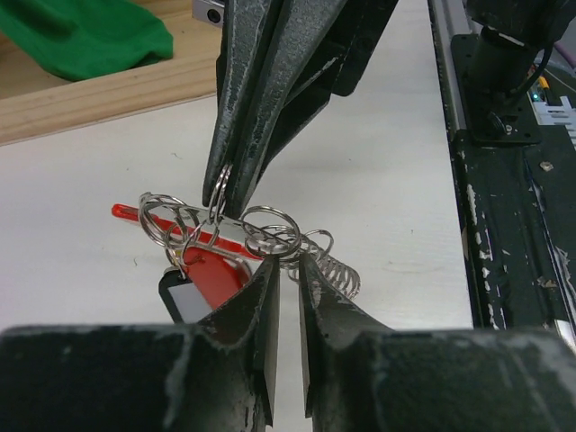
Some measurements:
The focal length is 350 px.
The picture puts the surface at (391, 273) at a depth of 30.9 centimeters.
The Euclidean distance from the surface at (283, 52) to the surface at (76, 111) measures 43.4 centimeters.
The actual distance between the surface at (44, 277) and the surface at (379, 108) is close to 40.3 centimeters.
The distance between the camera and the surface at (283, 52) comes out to 10.0 centimeters.
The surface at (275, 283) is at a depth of 12.7 centimeters.
